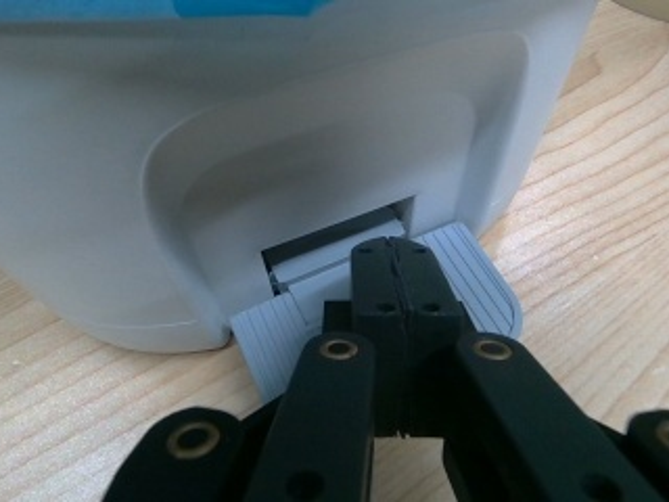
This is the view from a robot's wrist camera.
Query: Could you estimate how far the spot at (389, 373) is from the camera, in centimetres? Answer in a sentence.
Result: The camera sees the spot at (389, 373) at a depth of 7.7 cm.
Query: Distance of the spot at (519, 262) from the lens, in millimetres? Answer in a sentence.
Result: The spot at (519, 262) is at a depth of 138 mm.
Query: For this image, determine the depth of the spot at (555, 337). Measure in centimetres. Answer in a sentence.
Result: The distance from the camera to the spot at (555, 337) is 12.2 cm.
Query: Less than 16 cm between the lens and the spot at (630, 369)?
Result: yes
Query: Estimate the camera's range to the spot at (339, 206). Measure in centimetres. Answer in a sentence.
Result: The camera sees the spot at (339, 206) at a depth of 10.3 cm.
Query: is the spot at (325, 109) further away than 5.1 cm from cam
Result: yes
